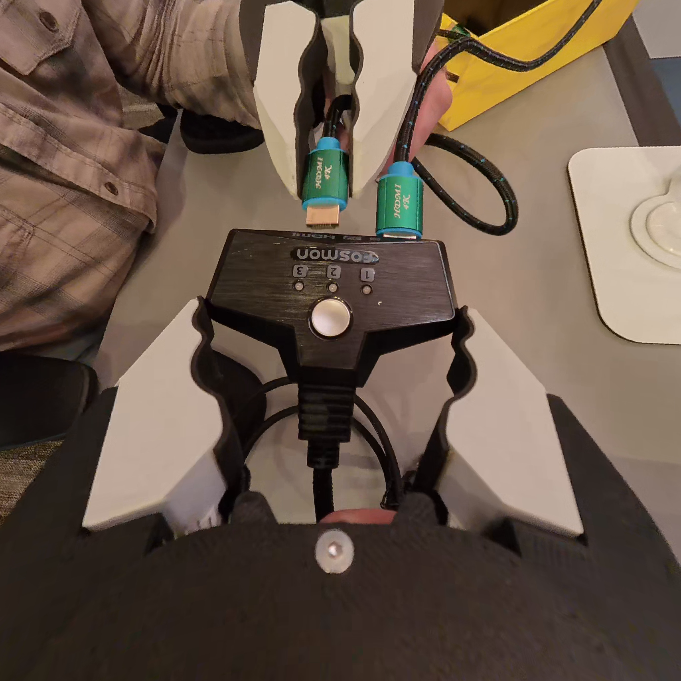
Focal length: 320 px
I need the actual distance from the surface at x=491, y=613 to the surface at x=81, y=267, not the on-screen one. 15.2 inches
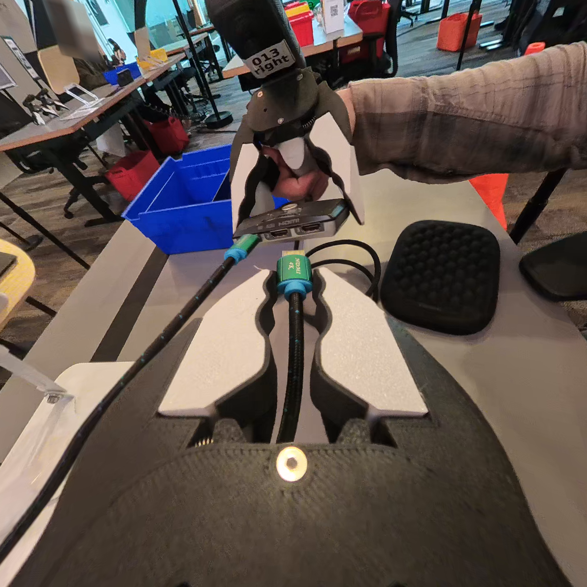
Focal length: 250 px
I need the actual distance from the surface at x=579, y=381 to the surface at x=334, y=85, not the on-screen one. 104.0 inches
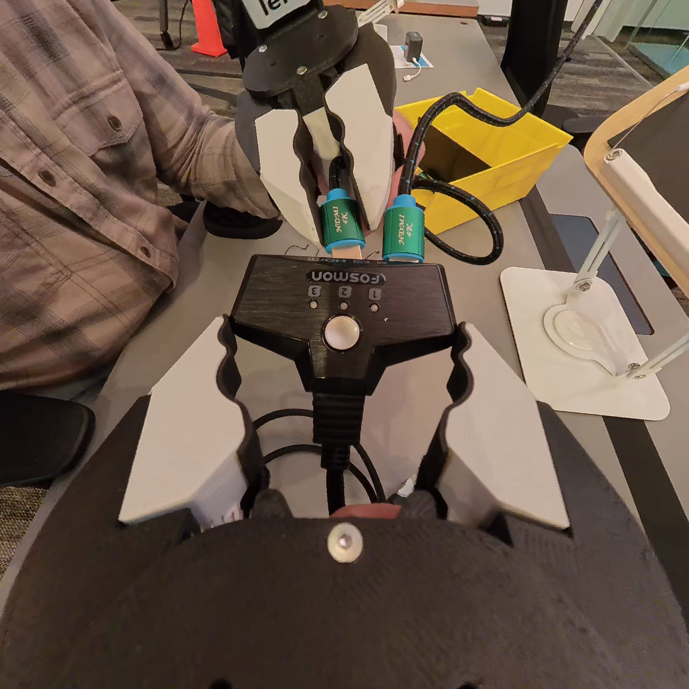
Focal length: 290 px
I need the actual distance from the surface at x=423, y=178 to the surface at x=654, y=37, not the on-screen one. 234.2 inches
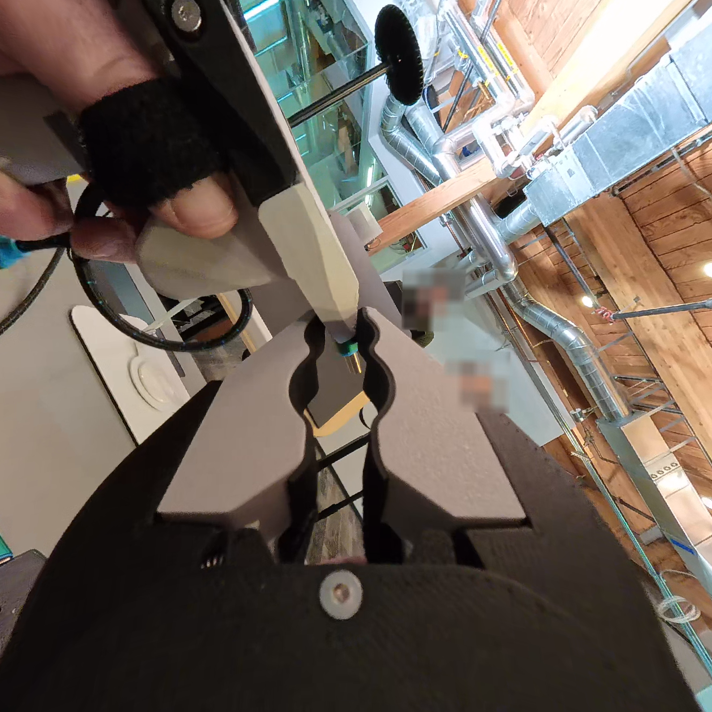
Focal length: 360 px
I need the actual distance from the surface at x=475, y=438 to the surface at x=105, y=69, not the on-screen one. 4.4 inches
